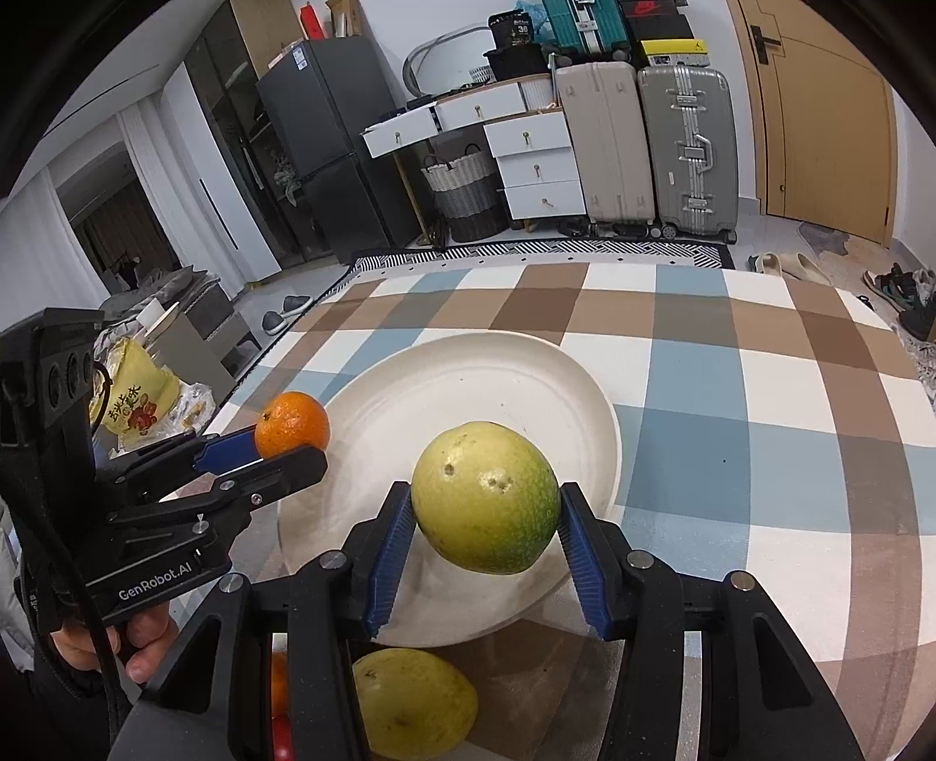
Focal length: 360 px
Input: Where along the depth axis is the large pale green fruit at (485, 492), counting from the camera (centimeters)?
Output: 9.9
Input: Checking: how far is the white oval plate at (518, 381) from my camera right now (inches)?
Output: 8.9
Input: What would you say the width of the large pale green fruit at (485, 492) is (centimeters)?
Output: 4.8
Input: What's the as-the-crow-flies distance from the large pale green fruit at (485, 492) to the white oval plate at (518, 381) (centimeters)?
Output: 13.5
